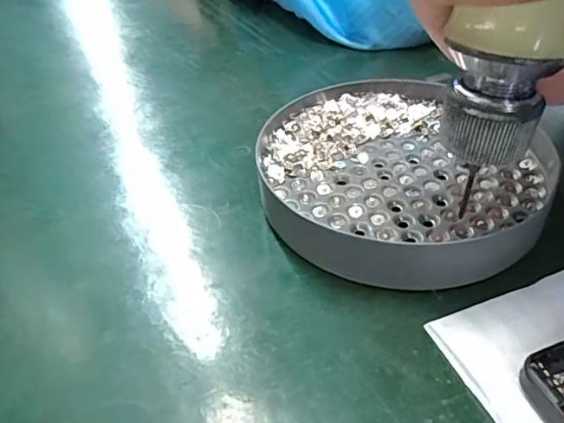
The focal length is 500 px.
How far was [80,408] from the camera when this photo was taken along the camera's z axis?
0.140 metres

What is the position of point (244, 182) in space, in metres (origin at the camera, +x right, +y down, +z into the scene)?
(-0.016, -0.013, 0.217)

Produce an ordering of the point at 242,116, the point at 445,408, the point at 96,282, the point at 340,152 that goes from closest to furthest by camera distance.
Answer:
the point at 445,408, the point at 96,282, the point at 340,152, the point at 242,116

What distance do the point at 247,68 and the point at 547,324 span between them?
0.227 metres

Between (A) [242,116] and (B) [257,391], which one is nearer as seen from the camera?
(B) [257,391]

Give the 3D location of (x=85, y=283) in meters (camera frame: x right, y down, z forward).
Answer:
(-0.069, 0.025, 0.176)

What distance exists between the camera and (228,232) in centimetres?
19.2

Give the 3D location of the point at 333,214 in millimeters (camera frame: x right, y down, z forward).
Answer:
(19, 1, 180)

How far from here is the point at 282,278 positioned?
173mm

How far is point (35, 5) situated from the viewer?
16.98 inches

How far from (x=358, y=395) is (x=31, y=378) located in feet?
0.313

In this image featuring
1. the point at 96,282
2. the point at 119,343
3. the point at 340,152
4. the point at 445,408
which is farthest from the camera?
the point at 340,152

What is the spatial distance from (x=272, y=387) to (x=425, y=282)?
60mm

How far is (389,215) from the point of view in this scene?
0.586 feet

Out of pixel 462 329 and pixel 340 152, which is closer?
pixel 462 329

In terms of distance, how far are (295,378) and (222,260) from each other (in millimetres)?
55

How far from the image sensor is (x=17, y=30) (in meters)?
0.380

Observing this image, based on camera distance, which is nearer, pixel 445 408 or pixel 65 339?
pixel 445 408

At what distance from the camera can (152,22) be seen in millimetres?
382

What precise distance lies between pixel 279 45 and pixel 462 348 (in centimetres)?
25.2

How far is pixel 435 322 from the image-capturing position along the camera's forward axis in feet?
0.504

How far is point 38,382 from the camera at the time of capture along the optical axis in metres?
0.147

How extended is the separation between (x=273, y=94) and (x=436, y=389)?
0.625 feet
